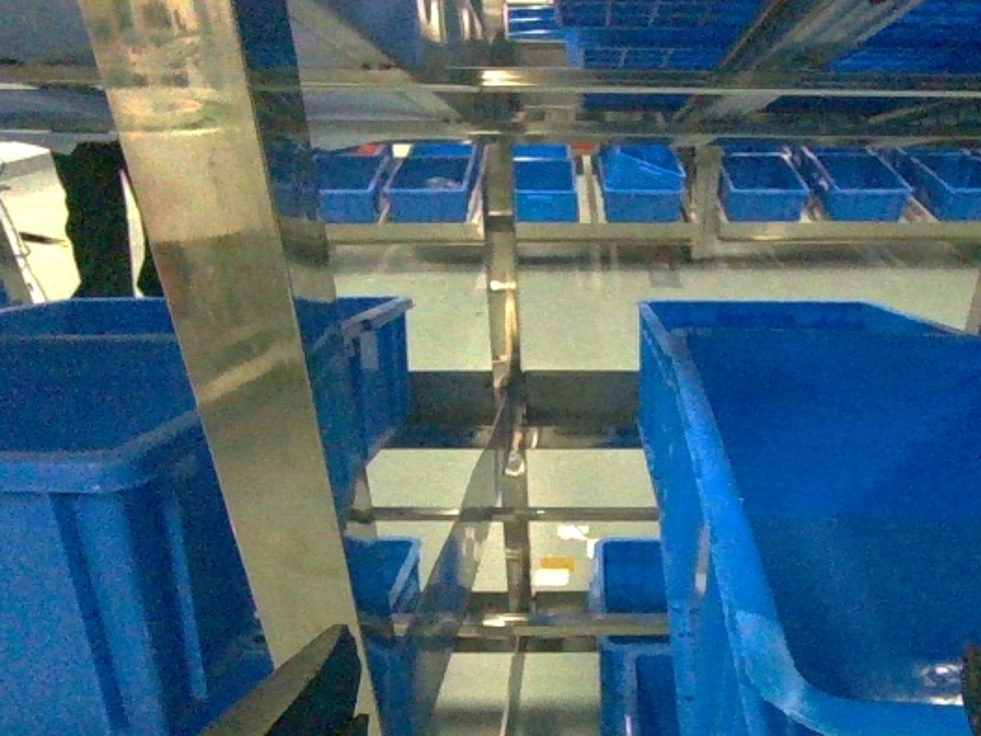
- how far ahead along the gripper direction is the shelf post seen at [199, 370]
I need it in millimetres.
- 138 millimetres
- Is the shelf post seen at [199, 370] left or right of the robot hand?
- Left
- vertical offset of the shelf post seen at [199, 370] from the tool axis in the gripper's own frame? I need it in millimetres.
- 22 millimetres down
